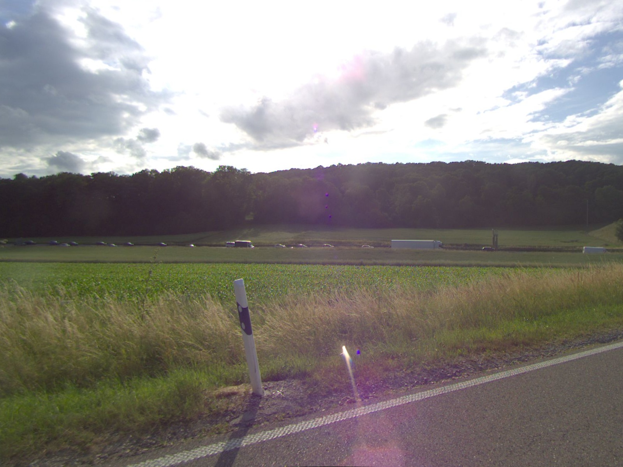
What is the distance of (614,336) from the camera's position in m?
5.64

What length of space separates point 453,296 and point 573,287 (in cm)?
323

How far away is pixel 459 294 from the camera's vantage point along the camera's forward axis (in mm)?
7382

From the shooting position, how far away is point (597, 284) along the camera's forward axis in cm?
961

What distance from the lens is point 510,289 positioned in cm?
805

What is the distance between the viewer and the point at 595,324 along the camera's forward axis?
20.9ft

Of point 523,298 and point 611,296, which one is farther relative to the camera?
point 611,296

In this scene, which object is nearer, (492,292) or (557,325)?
(557,325)

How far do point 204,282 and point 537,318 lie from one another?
633 inches

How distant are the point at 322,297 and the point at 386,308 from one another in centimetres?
446

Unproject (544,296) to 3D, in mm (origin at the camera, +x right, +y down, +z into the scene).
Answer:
(5199, 1344, 8251)

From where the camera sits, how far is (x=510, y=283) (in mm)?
7828

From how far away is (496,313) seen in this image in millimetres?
6475

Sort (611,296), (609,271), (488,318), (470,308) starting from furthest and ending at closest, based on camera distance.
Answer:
(609,271)
(611,296)
(470,308)
(488,318)

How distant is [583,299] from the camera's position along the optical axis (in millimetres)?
8911

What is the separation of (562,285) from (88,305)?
12447mm

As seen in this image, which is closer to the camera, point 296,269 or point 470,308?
point 470,308

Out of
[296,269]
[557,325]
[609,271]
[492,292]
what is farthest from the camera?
[296,269]

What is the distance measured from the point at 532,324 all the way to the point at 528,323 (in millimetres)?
49

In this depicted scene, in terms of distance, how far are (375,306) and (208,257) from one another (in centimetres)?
5962

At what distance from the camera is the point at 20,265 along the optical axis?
4214cm

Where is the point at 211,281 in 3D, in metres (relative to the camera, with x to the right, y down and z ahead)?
(-5.44, 2.53, 21.35)

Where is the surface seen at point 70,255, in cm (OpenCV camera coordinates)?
(-4351, 391, 7212)
